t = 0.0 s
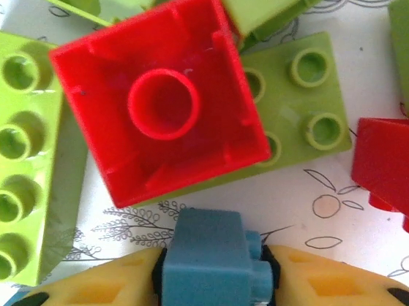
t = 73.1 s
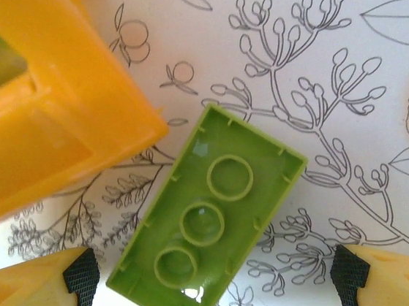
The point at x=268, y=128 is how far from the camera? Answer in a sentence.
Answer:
The depth of the point at x=268, y=128 is 9.0 centimeters.
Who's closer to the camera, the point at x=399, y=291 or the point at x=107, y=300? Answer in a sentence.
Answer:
Of the point at x=399, y=291 and the point at x=107, y=300, the lower depth value goes to the point at x=399, y=291.
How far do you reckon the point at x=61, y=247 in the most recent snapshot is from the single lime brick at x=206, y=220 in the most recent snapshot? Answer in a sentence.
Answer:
Measured point to point, the point at x=61, y=247 in the most recent snapshot and the single lime brick at x=206, y=220 in the most recent snapshot are 5.6 centimeters apart.
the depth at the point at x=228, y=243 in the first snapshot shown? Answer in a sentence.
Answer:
The z-distance from the camera to the point at x=228, y=243 in the first snapshot shown is 7.2 centimeters.
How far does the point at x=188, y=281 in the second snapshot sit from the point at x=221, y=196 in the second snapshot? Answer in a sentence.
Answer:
Between the point at x=221, y=196 in the second snapshot and the point at x=188, y=281 in the second snapshot, the distance is 2.8 centimeters.
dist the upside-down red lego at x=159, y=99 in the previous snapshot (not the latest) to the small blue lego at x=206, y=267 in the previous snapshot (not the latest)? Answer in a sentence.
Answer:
Measured in 3D, the distance from the upside-down red lego at x=159, y=99 in the previous snapshot (not the latest) to the small blue lego at x=206, y=267 in the previous snapshot (not the latest) is 3.8 centimeters.
